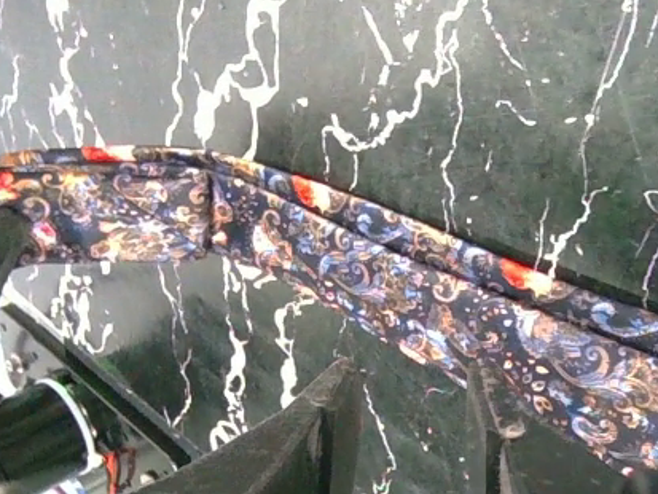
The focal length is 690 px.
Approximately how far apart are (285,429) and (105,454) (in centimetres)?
37.8

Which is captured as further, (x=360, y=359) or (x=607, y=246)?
(x=360, y=359)

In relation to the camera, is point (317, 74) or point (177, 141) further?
point (177, 141)

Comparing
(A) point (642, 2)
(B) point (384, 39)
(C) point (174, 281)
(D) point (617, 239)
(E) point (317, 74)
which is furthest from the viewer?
(C) point (174, 281)

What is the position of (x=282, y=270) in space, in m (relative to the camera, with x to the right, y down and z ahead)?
(-0.016, 0.009, 0.264)

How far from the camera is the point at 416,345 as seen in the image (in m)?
0.226

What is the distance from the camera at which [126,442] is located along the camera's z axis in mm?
431

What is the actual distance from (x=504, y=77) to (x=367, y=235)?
72mm

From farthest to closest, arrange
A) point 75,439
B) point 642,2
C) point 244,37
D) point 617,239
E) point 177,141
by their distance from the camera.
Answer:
1. point 75,439
2. point 177,141
3. point 244,37
4. point 617,239
5. point 642,2

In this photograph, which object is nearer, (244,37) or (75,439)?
(244,37)

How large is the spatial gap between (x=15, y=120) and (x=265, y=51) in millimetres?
212

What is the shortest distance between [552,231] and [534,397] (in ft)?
0.161

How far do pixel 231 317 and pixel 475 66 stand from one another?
0.171 m

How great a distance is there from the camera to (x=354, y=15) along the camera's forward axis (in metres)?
0.220

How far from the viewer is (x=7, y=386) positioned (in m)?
0.542

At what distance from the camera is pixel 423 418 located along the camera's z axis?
0.819 feet

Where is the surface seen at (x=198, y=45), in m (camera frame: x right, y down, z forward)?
(-0.048, -0.076, 0.278)

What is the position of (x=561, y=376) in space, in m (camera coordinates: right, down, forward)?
(0.066, 0.037, 0.186)

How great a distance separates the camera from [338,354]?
0.894 feet

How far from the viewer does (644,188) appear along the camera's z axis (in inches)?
6.60

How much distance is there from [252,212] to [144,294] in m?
0.128

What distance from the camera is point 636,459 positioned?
6.95 inches

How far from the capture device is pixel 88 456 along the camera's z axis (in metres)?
0.441
